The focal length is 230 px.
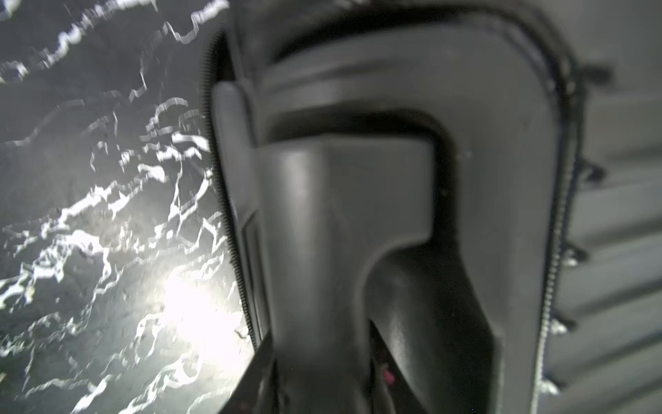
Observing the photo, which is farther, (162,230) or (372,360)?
(162,230)

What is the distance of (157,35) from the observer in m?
0.199

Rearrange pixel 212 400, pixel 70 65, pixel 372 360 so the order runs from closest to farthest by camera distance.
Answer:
pixel 372 360 < pixel 70 65 < pixel 212 400

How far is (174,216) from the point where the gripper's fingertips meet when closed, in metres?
0.183

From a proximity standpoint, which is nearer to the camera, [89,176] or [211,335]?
[89,176]

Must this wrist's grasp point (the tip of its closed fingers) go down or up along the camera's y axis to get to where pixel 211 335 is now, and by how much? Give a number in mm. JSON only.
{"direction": "down", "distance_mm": 71}

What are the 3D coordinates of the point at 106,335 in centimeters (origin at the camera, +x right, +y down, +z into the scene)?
(-19.1, 11.0, 20.3)

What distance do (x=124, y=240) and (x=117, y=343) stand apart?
3.43 inches

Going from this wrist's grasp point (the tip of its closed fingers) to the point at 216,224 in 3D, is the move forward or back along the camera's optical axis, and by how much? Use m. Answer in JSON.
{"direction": "forward", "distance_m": 0.126}

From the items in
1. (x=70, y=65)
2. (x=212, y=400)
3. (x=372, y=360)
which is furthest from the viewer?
(x=212, y=400)

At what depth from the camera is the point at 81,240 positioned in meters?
0.193

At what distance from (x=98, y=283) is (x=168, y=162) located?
113mm

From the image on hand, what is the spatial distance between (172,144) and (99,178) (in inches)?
2.43

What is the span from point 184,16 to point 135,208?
165mm

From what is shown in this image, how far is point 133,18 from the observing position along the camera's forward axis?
19.4 centimetres

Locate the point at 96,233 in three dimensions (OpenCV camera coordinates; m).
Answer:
(-0.193, 0.025, 0.195)

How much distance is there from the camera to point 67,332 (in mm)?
195

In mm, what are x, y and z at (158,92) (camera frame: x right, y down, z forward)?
(-145, -90, 202)

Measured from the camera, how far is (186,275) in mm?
216

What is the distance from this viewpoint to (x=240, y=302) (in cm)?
23.2

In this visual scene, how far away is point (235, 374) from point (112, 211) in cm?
18.5

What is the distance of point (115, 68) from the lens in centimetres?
19.3

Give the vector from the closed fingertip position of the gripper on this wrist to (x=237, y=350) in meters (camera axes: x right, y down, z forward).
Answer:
(-0.089, 0.090, 0.139)

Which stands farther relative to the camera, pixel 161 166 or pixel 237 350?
pixel 237 350

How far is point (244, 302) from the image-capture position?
23.0cm

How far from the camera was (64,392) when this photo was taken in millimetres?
198

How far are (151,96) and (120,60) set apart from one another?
1.30 inches
